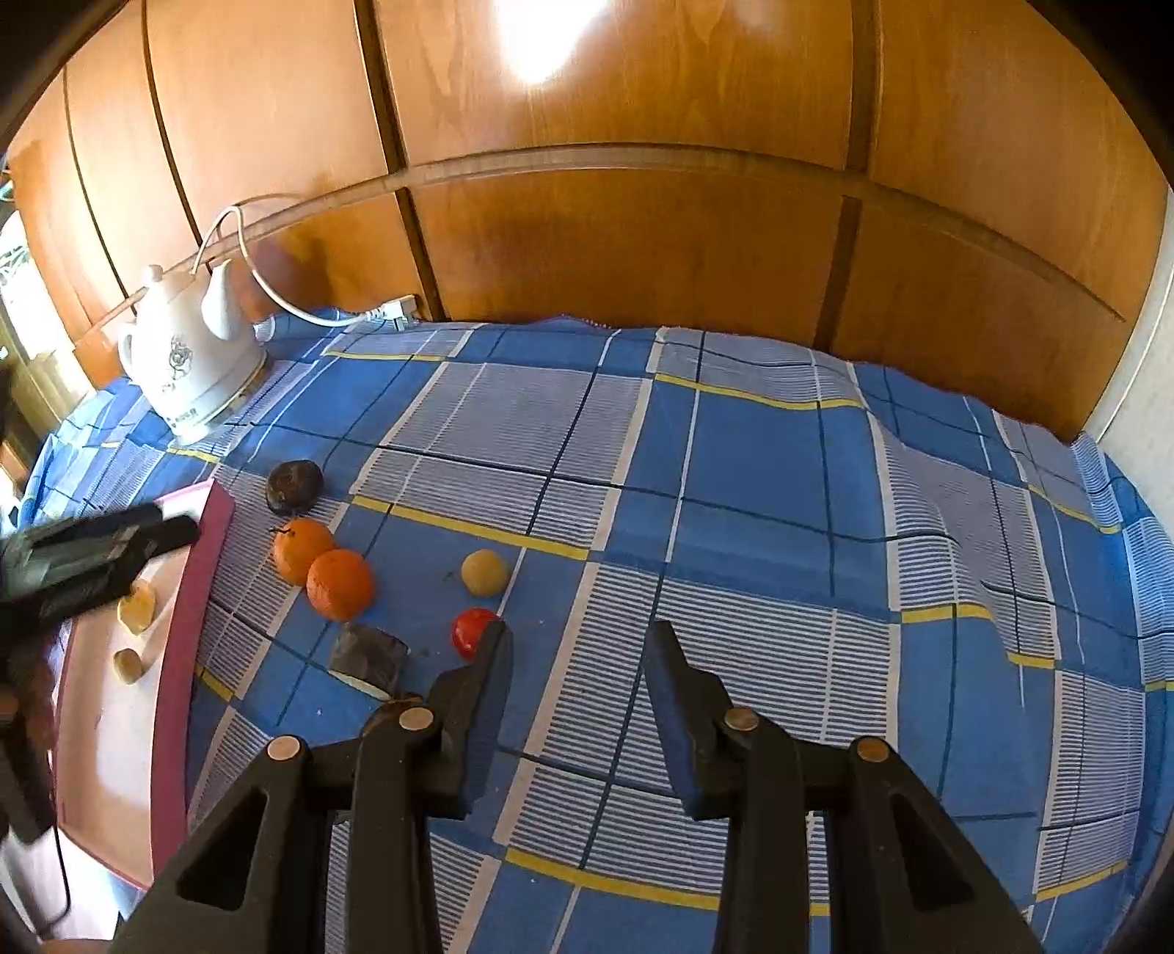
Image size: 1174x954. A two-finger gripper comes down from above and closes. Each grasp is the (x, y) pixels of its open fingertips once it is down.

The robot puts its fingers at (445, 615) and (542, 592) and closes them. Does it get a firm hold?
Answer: No

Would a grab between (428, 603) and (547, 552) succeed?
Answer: Yes

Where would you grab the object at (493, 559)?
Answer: [[450, 596], [524, 558]]

